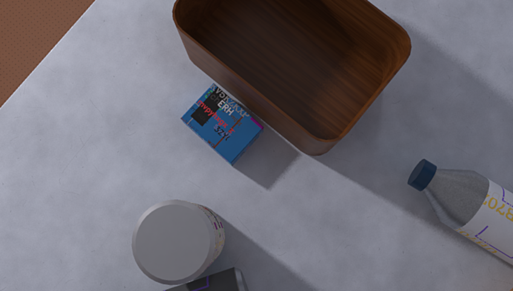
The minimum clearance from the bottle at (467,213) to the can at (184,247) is 0.188 metres.
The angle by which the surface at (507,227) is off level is 15°.
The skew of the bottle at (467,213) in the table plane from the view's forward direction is 58°.
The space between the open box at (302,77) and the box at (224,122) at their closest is 0.007 metres.
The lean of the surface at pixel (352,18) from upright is 0°.
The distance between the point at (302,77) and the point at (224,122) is 0.101 metres.
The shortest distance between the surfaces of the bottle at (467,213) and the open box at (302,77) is 0.076 metres.
